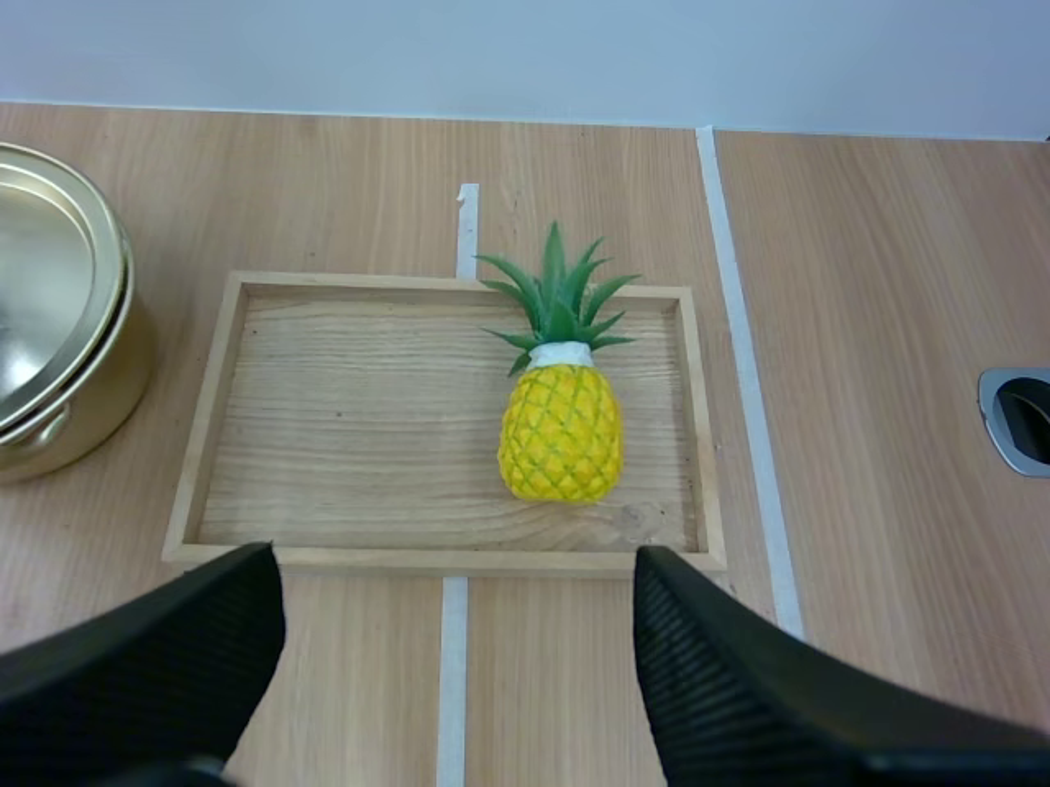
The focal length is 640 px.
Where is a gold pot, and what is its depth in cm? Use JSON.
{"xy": [74, 323], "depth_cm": 28.4}
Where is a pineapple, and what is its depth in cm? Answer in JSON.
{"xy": [563, 427], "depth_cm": 28.0}
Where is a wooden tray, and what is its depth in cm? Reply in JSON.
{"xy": [345, 435], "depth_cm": 33.4}
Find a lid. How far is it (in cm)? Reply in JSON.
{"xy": [59, 230], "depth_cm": 30.5}
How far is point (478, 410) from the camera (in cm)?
34.4
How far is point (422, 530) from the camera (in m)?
0.316
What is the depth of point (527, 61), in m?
0.402
